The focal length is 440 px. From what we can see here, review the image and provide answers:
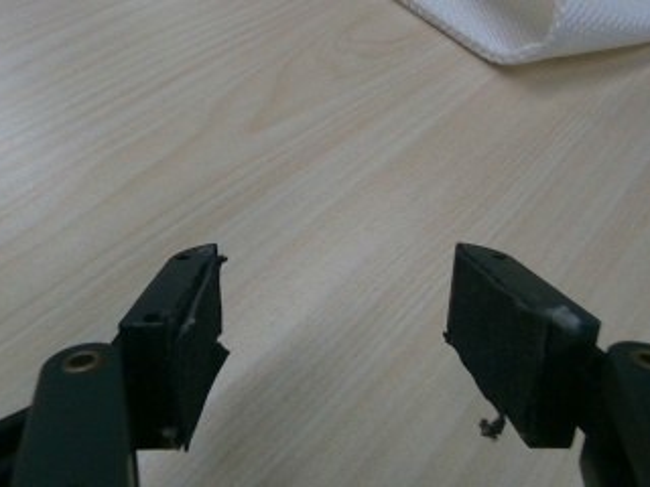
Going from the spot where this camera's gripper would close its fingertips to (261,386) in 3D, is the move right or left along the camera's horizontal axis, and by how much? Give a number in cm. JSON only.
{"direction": "left", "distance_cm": 2.3}

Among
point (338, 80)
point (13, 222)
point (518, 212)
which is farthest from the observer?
point (338, 80)

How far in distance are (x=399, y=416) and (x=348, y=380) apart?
18 millimetres

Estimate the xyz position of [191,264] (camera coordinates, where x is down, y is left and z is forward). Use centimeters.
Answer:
(0.4, 2.6, 8.4)

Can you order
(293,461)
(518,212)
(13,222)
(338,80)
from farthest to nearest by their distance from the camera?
(338,80) → (518,212) → (13,222) → (293,461)

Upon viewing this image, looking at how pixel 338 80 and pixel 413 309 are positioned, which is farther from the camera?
pixel 338 80

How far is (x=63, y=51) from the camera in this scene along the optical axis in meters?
0.206

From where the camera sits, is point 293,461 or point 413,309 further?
point 413,309

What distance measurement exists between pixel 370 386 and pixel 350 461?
0.022 m

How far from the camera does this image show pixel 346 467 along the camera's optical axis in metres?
0.123

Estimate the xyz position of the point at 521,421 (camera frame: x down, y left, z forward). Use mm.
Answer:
(30, -33, 77)

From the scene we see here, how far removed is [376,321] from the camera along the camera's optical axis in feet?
0.487

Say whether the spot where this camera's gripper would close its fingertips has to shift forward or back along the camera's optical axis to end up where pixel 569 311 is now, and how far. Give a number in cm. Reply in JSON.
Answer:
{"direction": "back", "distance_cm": 4.3}

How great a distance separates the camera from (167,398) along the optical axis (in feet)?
0.218

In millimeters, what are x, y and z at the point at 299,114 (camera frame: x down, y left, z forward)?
(-59, 12, 200)

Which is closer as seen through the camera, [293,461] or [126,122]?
[293,461]

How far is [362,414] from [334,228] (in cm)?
6.8

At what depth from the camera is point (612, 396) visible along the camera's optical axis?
0.064 meters

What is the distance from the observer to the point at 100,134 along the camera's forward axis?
0.179m

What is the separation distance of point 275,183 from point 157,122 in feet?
0.200

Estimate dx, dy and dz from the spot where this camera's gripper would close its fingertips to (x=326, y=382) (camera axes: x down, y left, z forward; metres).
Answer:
(0.035, 0.003, 0.021)

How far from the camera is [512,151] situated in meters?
0.203

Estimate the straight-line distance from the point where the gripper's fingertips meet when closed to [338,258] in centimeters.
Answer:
4.6

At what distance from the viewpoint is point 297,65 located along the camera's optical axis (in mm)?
219

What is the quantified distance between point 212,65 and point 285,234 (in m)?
0.105

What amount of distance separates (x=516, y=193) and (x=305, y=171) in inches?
3.49

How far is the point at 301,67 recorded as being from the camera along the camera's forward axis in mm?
219
